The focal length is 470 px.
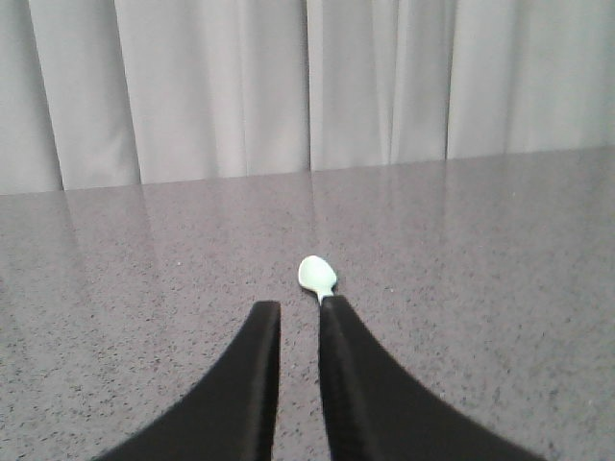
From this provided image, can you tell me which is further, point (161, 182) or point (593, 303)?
point (161, 182)

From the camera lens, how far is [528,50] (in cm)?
78.3

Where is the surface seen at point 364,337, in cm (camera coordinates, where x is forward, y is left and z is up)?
(9.6, -1.4, -2.5)

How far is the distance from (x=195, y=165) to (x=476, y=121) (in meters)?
0.465

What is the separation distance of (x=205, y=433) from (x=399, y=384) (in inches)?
1.28

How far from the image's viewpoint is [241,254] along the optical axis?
489mm

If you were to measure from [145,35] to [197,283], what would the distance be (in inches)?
17.21

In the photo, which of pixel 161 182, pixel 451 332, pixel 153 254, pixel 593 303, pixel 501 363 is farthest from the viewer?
pixel 161 182

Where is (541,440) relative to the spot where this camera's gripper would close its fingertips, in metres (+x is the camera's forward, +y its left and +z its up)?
(0.130, -0.127, -0.089)

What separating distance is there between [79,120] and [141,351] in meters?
0.504

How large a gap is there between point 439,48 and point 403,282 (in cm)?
48.4

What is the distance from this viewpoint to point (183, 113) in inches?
29.43

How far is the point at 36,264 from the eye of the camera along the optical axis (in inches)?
19.58

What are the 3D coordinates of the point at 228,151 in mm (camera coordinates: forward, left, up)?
(780, 111, 97)

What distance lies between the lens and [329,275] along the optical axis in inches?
16.24

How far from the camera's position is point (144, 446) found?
0.203ft

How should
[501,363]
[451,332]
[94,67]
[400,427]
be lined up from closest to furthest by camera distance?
1. [400,427]
2. [501,363]
3. [451,332]
4. [94,67]

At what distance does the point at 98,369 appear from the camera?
32.8 centimetres

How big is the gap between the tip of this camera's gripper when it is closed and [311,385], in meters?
0.196

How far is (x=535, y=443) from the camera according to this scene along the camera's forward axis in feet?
0.816

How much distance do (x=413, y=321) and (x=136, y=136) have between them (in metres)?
0.550

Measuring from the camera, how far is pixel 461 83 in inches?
30.21

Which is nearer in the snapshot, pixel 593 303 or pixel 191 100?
pixel 593 303

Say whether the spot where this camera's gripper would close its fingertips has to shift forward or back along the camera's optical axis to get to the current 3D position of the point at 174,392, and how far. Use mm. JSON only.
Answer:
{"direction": "forward", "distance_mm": 180}

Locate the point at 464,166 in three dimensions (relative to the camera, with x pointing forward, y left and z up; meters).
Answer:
(0.755, -0.266, 0.069)

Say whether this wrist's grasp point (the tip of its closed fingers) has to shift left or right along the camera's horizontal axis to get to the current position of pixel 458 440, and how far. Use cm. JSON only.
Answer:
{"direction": "right", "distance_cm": 2.1}

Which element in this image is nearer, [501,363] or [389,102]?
[501,363]
